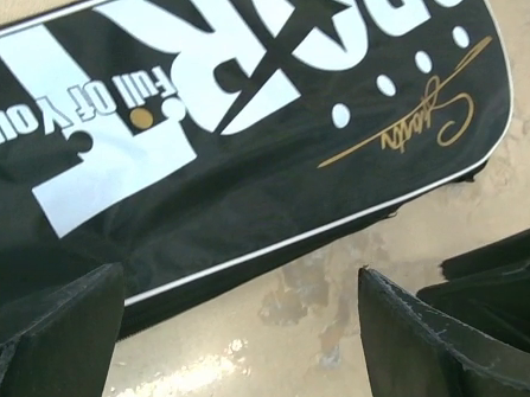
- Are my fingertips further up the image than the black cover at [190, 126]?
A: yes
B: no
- B
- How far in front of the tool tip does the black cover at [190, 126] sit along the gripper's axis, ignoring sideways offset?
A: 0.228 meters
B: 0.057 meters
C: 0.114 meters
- C
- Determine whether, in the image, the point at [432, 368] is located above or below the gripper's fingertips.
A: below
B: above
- A
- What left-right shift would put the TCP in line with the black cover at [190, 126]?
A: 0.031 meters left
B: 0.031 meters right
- A
